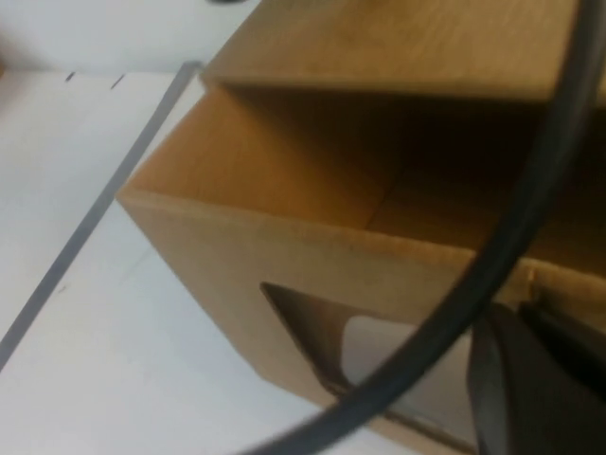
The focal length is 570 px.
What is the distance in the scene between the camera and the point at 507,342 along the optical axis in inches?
3.52

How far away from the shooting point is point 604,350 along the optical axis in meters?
0.087

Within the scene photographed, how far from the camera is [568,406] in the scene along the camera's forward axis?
6.6 cm

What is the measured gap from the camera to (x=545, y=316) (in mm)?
101

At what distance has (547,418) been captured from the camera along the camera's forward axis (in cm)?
6.2

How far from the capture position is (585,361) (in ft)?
0.288

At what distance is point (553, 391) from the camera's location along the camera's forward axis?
0.071m

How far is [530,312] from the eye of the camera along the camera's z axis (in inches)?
4.15
